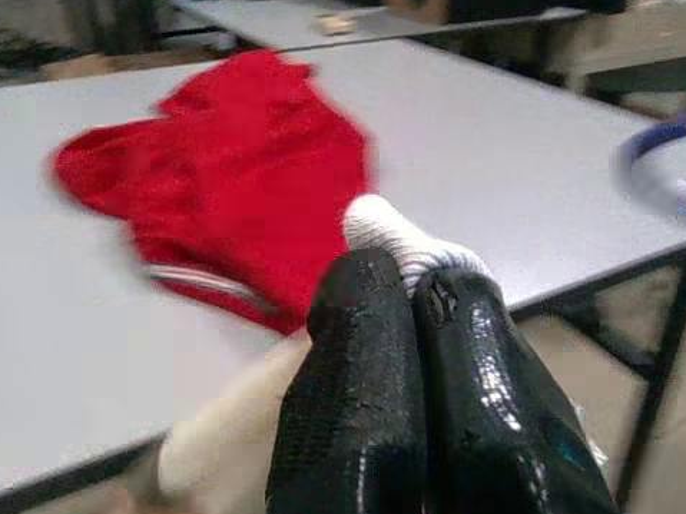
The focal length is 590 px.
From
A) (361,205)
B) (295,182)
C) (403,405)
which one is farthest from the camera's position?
(295,182)

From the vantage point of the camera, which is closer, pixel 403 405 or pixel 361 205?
pixel 403 405

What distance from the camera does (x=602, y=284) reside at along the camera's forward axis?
15.75 inches

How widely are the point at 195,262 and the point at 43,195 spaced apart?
23.4 centimetres

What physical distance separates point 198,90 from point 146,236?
1.038ft

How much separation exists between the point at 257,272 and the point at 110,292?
0.404 ft

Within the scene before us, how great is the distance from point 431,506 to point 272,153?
451 mm

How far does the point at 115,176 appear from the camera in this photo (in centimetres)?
51.9

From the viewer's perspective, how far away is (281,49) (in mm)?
976

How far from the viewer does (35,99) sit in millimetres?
827

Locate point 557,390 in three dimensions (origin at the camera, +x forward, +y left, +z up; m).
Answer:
(0.067, -0.025, -0.016)

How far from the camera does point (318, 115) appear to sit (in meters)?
0.557

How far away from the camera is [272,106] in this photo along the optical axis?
618 millimetres

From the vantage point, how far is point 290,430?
6.4cm

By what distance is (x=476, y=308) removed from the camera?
7.4 centimetres

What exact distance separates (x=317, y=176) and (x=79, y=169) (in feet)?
0.711

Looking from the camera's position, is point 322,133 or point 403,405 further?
point 322,133

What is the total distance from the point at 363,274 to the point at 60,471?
269mm

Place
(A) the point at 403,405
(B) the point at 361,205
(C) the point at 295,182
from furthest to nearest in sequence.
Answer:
(C) the point at 295,182
(B) the point at 361,205
(A) the point at 403,405

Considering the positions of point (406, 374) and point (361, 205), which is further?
point (361, 205)

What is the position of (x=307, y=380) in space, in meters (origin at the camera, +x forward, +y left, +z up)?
(0.068, 0.004, -0.014)

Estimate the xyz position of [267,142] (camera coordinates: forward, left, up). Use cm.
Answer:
(49.9, 6.5, 9.8)

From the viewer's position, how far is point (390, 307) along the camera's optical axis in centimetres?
7.5
